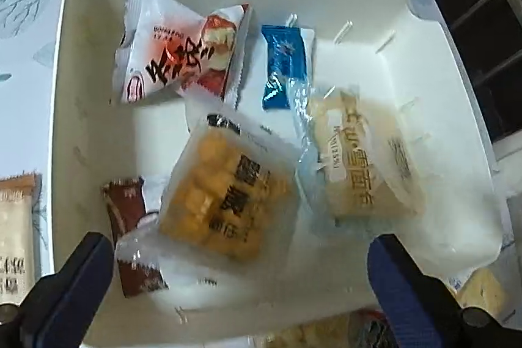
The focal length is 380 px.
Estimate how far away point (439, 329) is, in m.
0.067
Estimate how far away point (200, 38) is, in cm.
26.2
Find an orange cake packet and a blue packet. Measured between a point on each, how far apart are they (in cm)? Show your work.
Orange cake packet: pixel (227, 202), depth ≈ 23.4 cm
Blue packet: pixel (284, 66), depth ≈ 31.6 cm
Gap across the image ≈ 11.2 cm
Depth gap = 31.6 − 23.4 = 8.2 cm
Distance = √(gap across the image² + depth gap²) = √(11.2² + 8.2²) = 13.9 cm
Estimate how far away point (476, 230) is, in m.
0.266
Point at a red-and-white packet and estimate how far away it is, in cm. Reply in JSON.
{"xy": [176, 55], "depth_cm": 25.6}
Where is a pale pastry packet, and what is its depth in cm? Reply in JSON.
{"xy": [360, 166], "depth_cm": 27.4}
